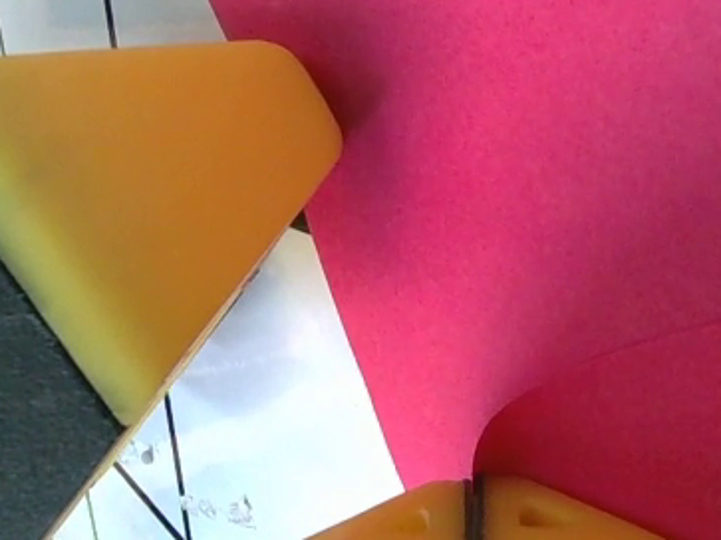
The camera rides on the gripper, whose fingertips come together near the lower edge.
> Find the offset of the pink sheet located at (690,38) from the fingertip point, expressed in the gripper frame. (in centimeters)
right by 1.7 cm, then up by 5.8 cm, then back by 0.4 cm
